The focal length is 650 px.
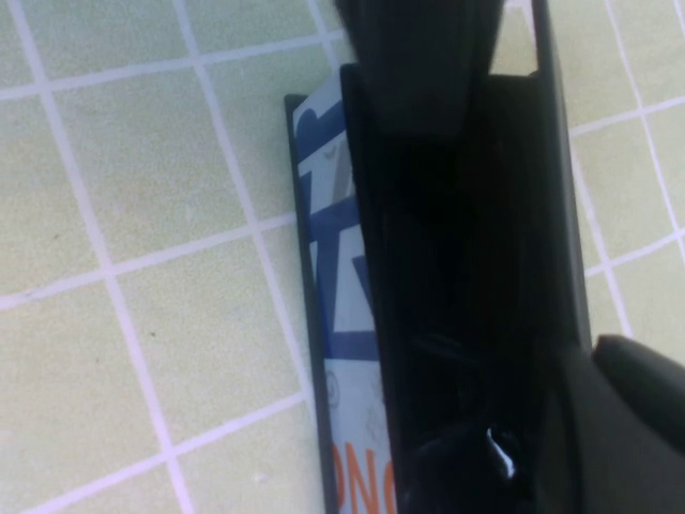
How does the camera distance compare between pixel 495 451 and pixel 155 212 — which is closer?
pixel 495 451

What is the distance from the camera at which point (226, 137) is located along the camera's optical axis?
17.8 cm

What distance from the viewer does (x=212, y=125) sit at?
0.176 m

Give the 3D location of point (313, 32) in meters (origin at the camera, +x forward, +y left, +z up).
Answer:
(0.192, 0.008, 0.070)

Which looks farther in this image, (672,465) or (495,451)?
(495,451)

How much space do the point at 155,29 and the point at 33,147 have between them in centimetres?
4.5

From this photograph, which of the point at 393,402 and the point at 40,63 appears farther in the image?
the point at 40,63

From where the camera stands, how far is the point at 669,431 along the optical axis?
93 millimetres

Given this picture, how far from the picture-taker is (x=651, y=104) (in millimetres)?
241

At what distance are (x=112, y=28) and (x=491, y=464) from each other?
0.141m

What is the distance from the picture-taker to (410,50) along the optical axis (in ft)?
0.412

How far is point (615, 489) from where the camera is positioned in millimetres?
70

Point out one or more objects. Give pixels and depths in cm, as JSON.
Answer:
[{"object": "glossy black curve", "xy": [460, 462], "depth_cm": 13.9}]

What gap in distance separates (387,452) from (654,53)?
193mm

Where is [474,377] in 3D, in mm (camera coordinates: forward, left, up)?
(147, -30, -24)

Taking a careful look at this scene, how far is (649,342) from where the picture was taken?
0.229 meters

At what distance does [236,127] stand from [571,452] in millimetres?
130

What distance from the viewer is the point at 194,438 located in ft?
0.542
